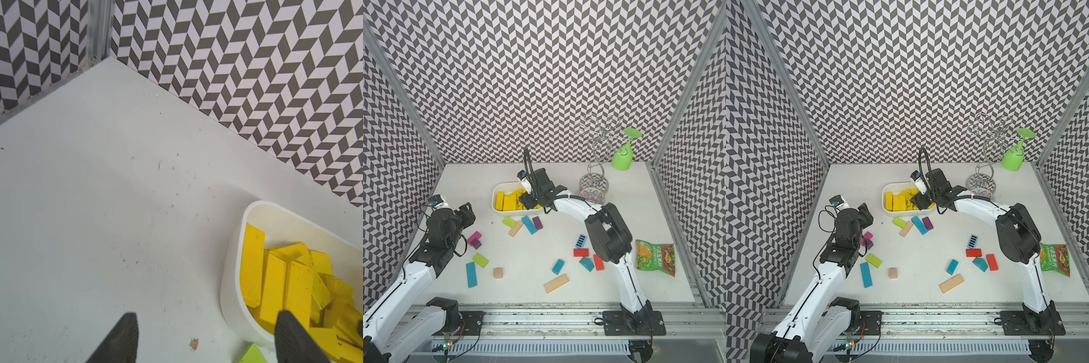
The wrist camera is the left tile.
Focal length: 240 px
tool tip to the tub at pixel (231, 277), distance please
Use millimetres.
182mm
